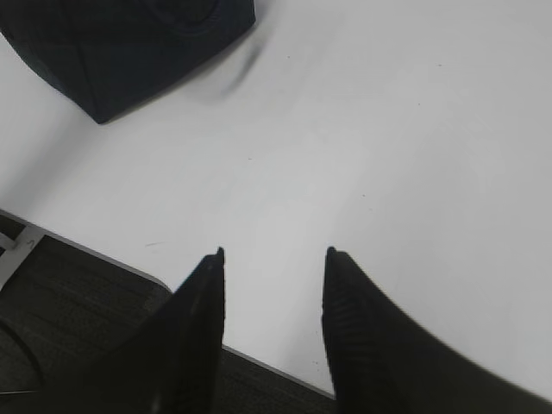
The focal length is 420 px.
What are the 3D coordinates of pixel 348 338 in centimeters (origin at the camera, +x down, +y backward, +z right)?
(3.2, -9.3, 1.5)

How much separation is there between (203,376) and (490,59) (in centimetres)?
52.1

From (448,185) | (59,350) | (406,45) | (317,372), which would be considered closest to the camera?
(317,372)

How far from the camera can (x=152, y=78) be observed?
43.4cm

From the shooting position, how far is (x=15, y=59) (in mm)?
483

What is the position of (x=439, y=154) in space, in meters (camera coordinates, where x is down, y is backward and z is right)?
(-0.036, -0.419, 0.159)

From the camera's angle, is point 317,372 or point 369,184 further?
point 369,184

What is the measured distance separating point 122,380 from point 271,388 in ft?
3.29

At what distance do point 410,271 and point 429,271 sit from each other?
0.051 ft

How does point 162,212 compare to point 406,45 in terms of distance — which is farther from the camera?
point 406,45

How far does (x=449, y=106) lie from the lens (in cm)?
45.5

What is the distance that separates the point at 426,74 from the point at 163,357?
48.0 centimetres

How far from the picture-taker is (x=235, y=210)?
38.1 cm

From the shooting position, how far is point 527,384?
305 millimetres

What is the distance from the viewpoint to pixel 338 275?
0.10 m

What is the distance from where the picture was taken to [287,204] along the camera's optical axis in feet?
1.26

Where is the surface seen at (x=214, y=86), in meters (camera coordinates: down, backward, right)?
(-0.115, -0.467, -0.070)

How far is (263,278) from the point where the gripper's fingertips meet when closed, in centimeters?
23.0

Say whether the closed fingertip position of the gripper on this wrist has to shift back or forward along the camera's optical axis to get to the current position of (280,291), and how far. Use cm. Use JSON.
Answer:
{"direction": "forward", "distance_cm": 21.9}

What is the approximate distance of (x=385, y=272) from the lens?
13.80 inches

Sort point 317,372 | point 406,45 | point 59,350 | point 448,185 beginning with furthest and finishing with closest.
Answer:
point 59,350, point 406,45, point 448,185, point 317,372

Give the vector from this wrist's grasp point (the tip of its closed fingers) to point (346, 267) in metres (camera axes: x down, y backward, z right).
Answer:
(-0.006, 0.015, 0.018)

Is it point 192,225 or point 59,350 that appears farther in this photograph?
point 59,350

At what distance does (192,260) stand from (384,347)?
0.29m

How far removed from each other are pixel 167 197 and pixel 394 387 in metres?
0.35

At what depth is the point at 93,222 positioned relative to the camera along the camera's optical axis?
1.218 feet

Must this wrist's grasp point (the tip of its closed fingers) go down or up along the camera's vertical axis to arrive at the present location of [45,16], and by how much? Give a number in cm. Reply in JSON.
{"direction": "up", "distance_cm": 16.6}
